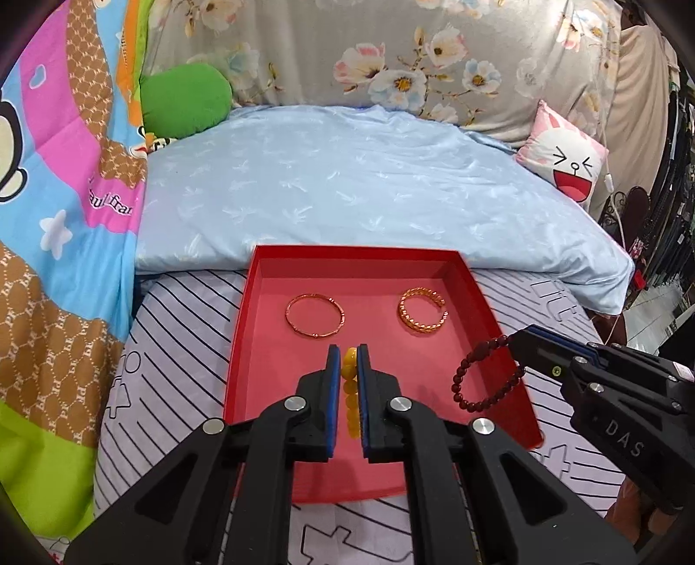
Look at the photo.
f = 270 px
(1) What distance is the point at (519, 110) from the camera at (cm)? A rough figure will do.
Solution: 78
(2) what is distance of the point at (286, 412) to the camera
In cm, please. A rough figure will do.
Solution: 7
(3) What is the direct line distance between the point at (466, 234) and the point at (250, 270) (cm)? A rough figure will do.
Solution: 30
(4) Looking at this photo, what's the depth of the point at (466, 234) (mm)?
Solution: 363
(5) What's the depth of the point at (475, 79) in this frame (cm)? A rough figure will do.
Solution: 73
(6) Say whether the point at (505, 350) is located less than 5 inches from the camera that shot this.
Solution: no
